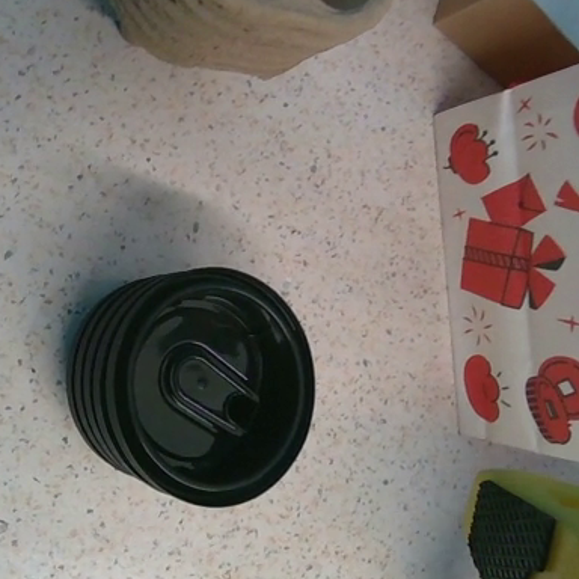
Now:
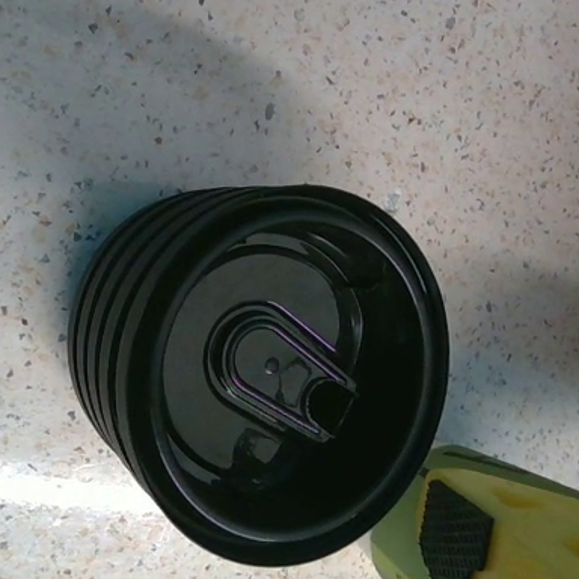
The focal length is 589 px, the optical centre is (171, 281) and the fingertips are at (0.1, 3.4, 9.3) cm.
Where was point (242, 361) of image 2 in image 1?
[183, 381]
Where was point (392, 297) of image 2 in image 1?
[275, 338]
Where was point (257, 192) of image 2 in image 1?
[183, 273]
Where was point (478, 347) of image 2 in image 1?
[361, 393]
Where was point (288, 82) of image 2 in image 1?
[207, 208]
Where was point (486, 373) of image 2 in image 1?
[369, 413]
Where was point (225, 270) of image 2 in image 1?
[169, 324]
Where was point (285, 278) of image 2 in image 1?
[207, 328]
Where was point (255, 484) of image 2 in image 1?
[198, 463]
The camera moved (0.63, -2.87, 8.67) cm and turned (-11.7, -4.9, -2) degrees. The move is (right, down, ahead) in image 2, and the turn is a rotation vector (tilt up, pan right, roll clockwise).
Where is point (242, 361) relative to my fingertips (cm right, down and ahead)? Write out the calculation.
Match in image 1: (183, 381)
Lens distortion: small
Corrected for the turn = (183, 381) rotated by (11.7, 4.9, 2) degrees = (232, 261)
Shift in y = 261 - 361 = -100 px
Pixels from centre = 261 - 281 = -20 px
Depth = (focal length × move down - pixels from centre × move ahead) / shift = (589 × (-2.87) - (-20) × 8.67) / (-100) = (-1690.43 - (-173.4)) / (-100) = -1517.03 / (-100) = 15.2 cm
Right of the camera = (x - centre x) × depth / focal length = (242 - 171) × 15.2 / 589 = 1.8 cm
Down from the camera = (y - centre y) × depth / focal length = (361 - 281) × 15.2 / 589 = 2.1 cm
From the fingertips = (right, down, depth) - fingertips = (1.8, 2.1, 15.2) - (0.1, 3.4, 9.3) = (1.7, -1.3, 5.9) cm
Is that point where the fingertips would close? no
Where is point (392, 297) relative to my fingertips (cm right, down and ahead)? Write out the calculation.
Match in image 1: (275, 338)
Lens distortion: small
Corrected for the turn = (275, 338) rotated by (11.7, 4.9, 2) degrees = (328, 222)
Shift in y = 222 - 297 = -75 px
Pixels from centre = 222 - 281 = -59 px
Depth = (focal length × move down - pixels from centre × move ahead) / shift = (589 × (-2.87) - (-59) × 8.67) / (-75) = (-1690.43 - (-511.53)) / (-75) = -1178.9 / (-75) = 15.7 cm
Right of the camera = (x - centre x) × depth / focal length = (392 - 171) × 15.7 / 589 = 5.9 cm
Down from the camera = (y - centre y) × depth / focal length = (297 - 281) × 15.7 / 589 = 0.4 cm
From the fingertips = (right, down, depth) - fingertips = (5.9, 0.4, 15.7) - (0.1, 3.4, 9.3) = (5.8, -3.0, 6.4) cm
Is that point where the fingertips would close? no
